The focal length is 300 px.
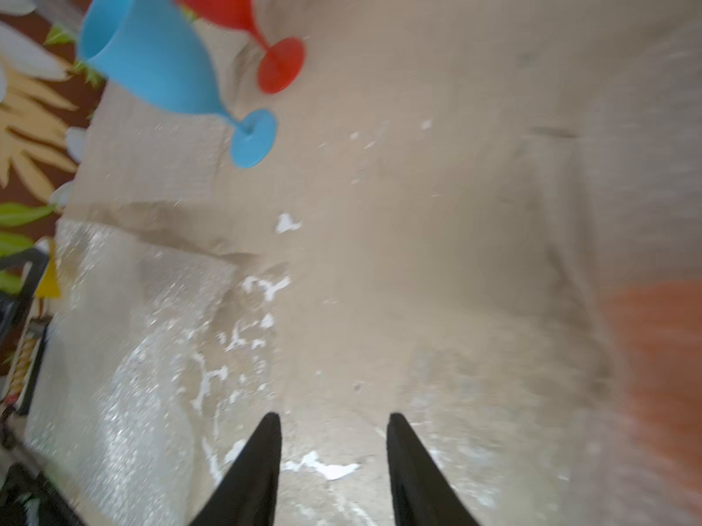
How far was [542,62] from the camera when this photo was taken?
0.803 ft

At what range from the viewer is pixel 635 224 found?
7.87 inches

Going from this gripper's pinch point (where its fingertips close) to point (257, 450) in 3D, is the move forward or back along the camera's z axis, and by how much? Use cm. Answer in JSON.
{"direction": "back", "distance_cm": 2.0}

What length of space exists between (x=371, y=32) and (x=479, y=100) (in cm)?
15.1

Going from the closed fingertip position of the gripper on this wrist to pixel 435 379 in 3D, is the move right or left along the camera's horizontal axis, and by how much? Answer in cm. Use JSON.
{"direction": "right", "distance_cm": 6.8}

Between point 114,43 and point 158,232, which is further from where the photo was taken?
point 158,232

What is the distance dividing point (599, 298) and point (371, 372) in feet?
0.53

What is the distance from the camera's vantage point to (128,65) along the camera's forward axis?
0.22 metres

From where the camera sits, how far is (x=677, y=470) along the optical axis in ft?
0.56

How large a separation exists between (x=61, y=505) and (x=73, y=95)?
709 millimetres

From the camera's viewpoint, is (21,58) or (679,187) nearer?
(679,187)

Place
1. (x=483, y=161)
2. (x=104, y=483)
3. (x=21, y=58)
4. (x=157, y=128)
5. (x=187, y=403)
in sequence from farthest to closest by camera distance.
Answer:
(x=21, y=58), (x=157, y=128), (x=104, y=483), (x=187, y=403), (x=483, y=161)

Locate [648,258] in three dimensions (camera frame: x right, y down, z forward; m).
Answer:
(0.181, -0.003, 0.194)

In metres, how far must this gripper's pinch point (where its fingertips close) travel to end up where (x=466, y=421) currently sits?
0.15

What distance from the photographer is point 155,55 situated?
0.739 feet

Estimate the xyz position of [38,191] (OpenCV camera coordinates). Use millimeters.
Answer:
(-638, -136, 558)

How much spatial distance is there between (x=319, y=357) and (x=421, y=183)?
171 mm

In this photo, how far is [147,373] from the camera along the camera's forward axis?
0.35 meters

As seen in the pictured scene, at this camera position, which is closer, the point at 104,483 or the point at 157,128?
the point at 104,483

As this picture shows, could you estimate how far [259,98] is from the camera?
1.235ft

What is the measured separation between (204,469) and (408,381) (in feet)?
0.75

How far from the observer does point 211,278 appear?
0.33m

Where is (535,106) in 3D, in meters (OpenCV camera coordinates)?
(0.142, -0.113, 0.240)

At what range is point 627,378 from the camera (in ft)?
0.61

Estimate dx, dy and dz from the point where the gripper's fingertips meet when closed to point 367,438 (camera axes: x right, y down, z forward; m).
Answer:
(0.018, 0.079, 0.140)

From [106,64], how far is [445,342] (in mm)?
323

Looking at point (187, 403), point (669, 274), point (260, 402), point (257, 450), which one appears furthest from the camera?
point (187, 403)
